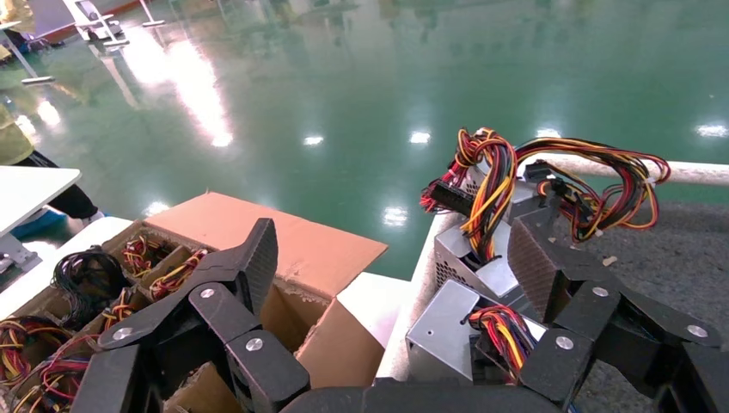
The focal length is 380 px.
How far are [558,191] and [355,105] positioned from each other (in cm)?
262.8

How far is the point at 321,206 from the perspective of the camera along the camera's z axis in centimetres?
206.9

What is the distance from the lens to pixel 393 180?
212.2cm

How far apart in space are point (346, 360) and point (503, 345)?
224 mm

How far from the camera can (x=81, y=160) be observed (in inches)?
116.22

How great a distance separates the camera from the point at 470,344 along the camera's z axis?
0.879ft

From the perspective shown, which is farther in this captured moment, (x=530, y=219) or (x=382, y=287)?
(x=382, y=287)

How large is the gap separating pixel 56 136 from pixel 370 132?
2961 mm

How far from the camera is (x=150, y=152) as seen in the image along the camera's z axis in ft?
9.322

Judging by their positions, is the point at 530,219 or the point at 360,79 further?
the point at 360,79

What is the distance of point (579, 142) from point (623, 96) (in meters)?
2.470

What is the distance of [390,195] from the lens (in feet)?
6.649

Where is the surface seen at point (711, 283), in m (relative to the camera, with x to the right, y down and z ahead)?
(0.387, 0.082, 0.418)

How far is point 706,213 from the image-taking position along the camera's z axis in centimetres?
48.0

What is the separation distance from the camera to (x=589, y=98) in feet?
7.729

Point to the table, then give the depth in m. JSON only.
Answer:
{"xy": [383, 299], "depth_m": 0.598}

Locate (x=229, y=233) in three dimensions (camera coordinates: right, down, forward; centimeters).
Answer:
(-20.2, 3.4, 55.0)

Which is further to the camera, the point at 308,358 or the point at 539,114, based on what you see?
the point at 539,114
